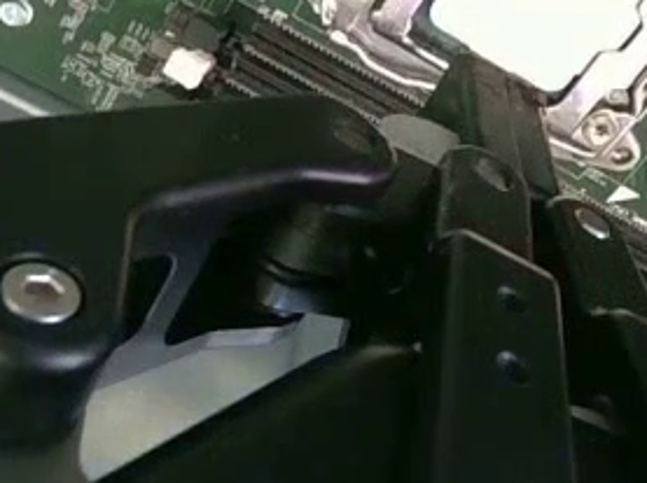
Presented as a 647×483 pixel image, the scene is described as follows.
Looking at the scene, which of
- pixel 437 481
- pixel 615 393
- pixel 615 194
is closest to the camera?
pixel 437 481

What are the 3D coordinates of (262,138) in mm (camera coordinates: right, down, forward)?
(-7, -12, 103)

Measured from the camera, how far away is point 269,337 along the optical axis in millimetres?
116

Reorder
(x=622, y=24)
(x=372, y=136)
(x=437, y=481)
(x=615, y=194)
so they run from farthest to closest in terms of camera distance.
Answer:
(x=615, y=194) > (x=622, y=24) > (x=372, y=136) > (x=437, y=481)

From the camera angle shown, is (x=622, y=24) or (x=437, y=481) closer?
(x=437, y=481)

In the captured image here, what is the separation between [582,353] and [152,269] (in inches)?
1.88

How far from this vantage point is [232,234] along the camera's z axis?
0.353 feet

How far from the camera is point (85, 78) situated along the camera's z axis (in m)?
0.236

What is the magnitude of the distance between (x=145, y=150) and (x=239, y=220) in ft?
0.044

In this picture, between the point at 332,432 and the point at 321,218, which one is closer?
the point at 332,432

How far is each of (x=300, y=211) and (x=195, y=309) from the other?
1.6 cm

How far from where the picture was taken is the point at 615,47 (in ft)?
0.693

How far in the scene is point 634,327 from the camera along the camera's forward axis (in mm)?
98

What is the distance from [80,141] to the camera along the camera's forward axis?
9.0 cm

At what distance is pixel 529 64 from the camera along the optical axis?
214 millimetres

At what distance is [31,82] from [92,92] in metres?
0.015

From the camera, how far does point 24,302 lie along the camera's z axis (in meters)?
0.072

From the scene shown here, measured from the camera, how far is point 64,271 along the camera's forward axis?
7.6 cm

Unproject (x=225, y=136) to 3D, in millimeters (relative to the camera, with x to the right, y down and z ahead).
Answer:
(-10, -11, 101)

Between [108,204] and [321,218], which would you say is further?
[321,218]

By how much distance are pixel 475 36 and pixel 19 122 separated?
0.142 metres

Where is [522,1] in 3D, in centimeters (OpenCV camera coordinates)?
(4.5, -5.5, 20.4)
